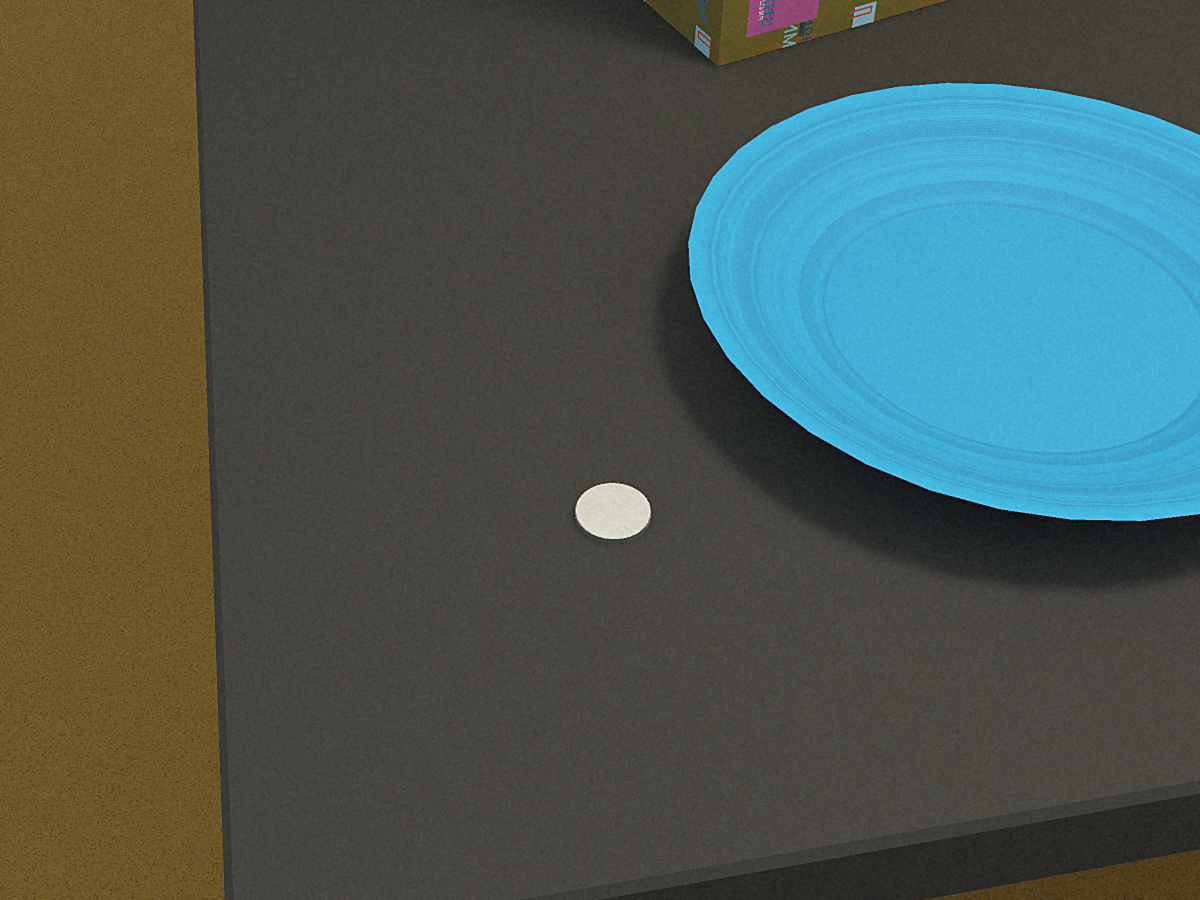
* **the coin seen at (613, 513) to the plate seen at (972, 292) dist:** 5 inches
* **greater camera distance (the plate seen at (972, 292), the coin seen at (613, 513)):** the plate
